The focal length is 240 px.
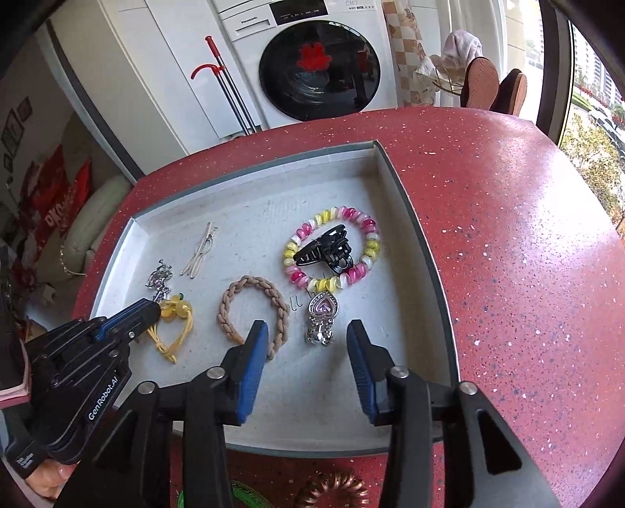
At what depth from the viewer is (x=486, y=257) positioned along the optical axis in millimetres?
137

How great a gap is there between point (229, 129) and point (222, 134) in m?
0.05

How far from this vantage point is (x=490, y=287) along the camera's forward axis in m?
0.13

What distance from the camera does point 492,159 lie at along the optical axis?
182 mm

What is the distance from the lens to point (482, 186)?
0.553ft

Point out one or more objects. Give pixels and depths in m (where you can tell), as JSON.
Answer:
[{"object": "red speckled counter", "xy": [488, 235], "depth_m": 0.145}, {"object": "silver heart pendant", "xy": [321, 317], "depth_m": 0.140}, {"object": "braided tan bracelet", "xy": [254, 309]}]

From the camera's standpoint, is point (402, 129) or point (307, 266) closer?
point (307, 266)

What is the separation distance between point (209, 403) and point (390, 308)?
112mm

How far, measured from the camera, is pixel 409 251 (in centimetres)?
13.8

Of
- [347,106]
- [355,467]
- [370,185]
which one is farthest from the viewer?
[347,106]

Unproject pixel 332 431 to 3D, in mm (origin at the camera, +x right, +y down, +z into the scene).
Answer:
(15, 90, 109)

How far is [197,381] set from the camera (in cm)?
7.0

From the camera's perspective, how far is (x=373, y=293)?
0.14 meters

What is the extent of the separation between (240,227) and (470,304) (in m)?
0.19

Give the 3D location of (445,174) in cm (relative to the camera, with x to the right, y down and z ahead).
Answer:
(13.2, -8.7, 18.7)

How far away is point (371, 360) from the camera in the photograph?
0.08 metres

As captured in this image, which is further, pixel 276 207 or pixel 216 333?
pixel 276 207

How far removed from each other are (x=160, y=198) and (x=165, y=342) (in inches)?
9.98
